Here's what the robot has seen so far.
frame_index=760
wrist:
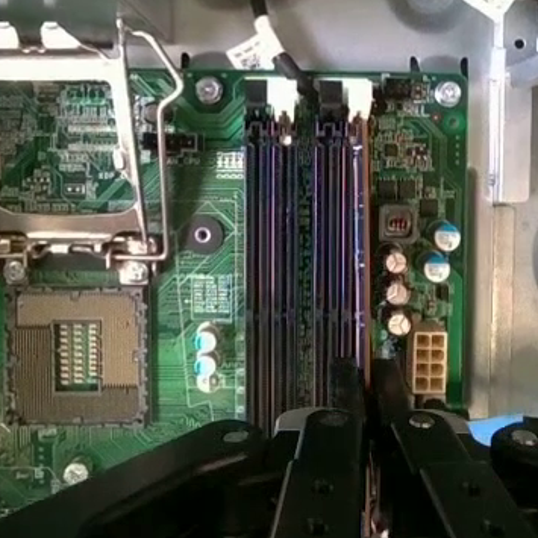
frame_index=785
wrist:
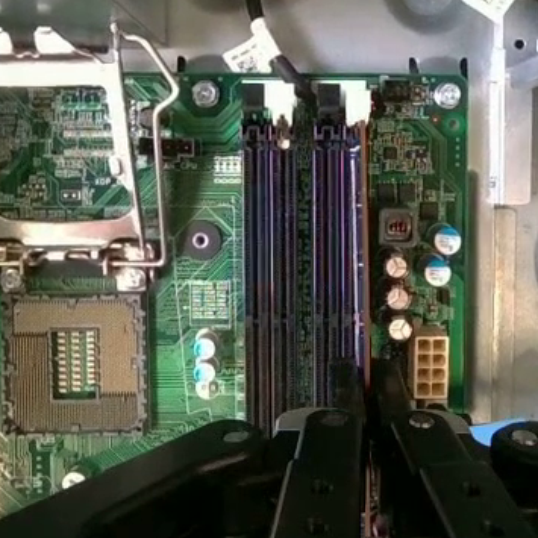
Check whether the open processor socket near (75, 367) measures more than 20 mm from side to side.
yes

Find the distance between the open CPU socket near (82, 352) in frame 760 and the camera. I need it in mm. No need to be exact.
179

